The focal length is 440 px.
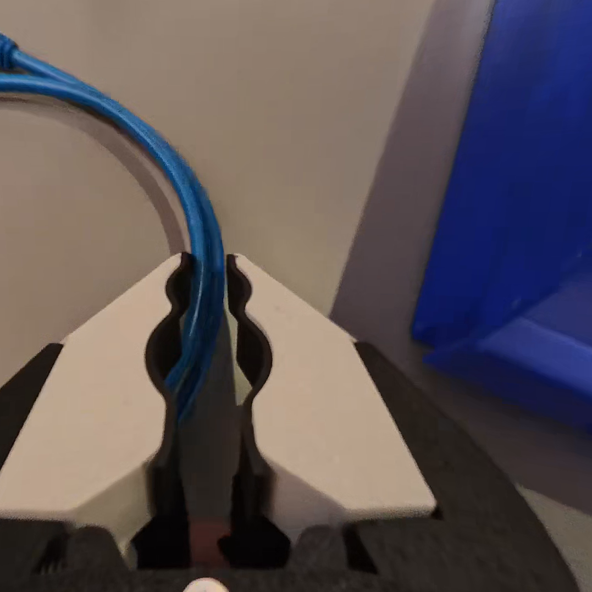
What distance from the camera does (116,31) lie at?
0.186 metres

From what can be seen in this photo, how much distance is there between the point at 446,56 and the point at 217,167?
138 mm

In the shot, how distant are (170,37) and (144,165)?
0.069 meters

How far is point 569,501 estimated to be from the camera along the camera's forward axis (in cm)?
18.1

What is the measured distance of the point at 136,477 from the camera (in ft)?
0.211

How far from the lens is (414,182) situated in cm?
20.9

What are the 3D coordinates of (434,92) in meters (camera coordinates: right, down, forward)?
(0.062, -0.098, 0.230)

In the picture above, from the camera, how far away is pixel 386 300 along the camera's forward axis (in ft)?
0.608

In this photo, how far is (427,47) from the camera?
239 mm

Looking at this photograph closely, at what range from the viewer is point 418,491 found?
70mm

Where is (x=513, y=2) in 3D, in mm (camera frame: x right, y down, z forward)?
(95, -135, 228)

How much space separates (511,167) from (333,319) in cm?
7.4

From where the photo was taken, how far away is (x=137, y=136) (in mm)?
164
